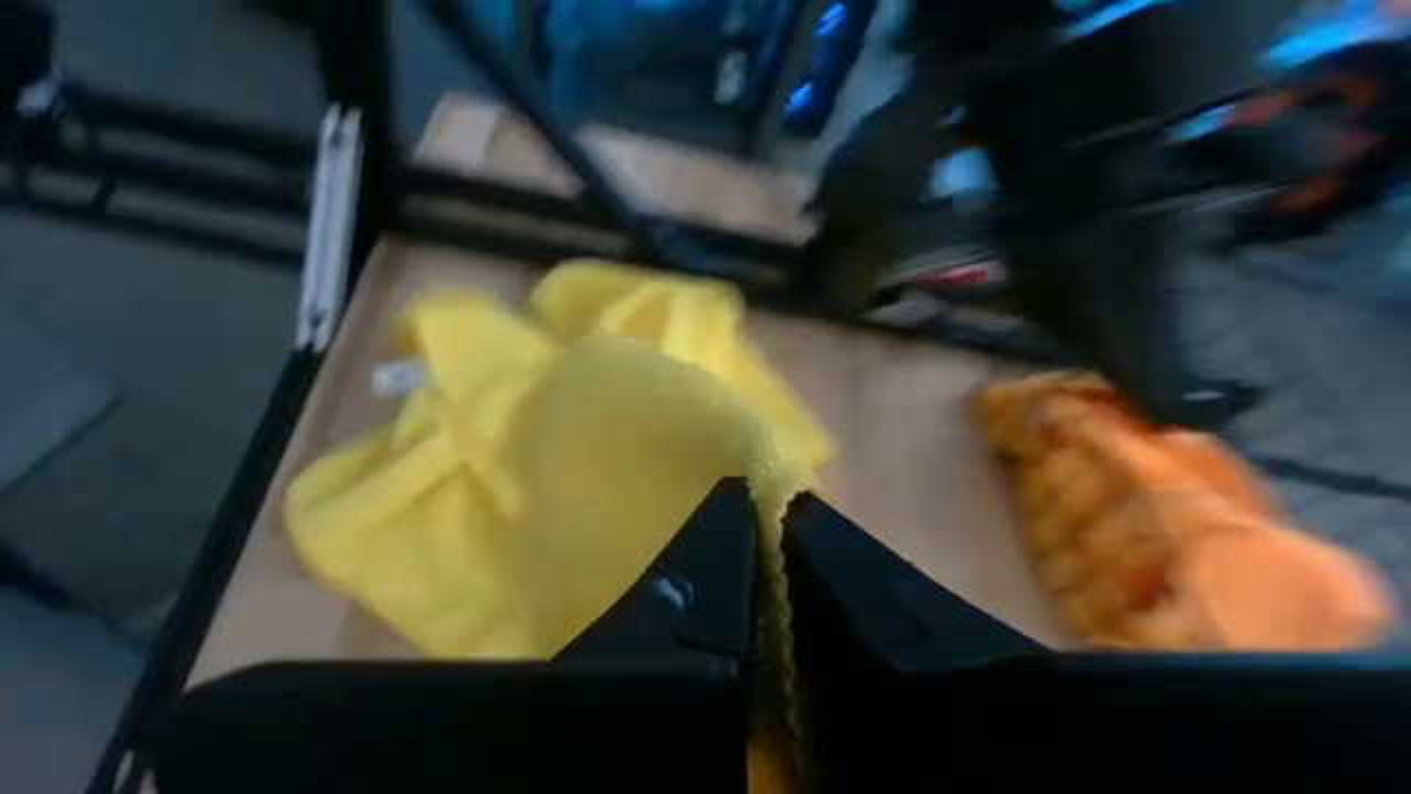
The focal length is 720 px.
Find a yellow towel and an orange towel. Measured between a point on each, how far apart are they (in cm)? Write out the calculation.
Yellow towel: pixel (488, 517), depth ≈ 42.5 cm
Orange towel: pixel (1178, 563), depth ≈ 43.5 cm
Difference across the image ≈ 41.7 cm
Depth difference = 43.5 - 42.5 = 1.0 cm
Straight-line distance = √(difference across the image² + depth difference²) = √(41.7² + 1.0²) = 41.7 cm
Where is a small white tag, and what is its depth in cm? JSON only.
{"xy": [400, 376], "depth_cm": 43.9}
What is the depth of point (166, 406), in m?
0.433
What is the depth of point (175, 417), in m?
0.429
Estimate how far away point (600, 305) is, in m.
0.504
